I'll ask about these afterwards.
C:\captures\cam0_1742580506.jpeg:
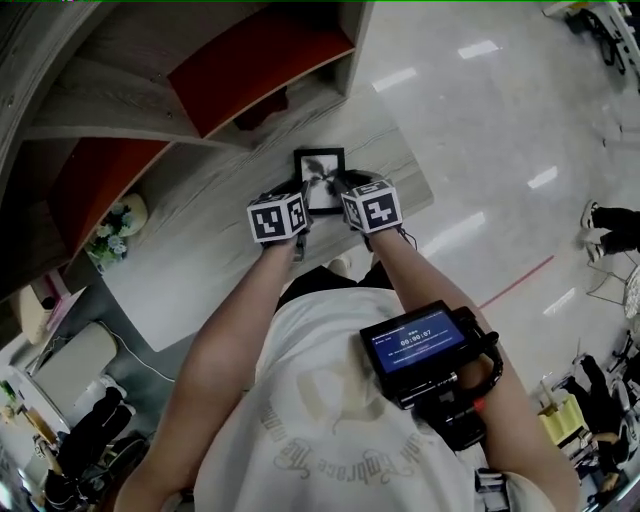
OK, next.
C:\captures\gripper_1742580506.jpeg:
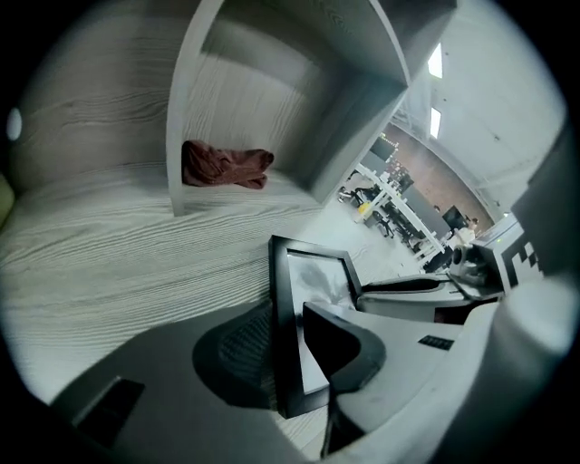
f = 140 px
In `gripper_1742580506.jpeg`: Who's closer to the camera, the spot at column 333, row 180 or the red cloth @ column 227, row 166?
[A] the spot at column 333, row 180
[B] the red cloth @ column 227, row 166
B
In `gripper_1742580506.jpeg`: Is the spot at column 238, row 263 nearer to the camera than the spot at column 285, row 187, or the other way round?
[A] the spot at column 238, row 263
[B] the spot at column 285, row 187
A
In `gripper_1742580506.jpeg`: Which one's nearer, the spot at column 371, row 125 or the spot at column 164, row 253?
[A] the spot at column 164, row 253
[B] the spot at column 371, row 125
A
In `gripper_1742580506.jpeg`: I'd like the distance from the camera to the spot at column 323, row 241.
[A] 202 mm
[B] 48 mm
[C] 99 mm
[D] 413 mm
A
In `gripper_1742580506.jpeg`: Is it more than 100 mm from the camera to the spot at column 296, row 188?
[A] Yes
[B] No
A
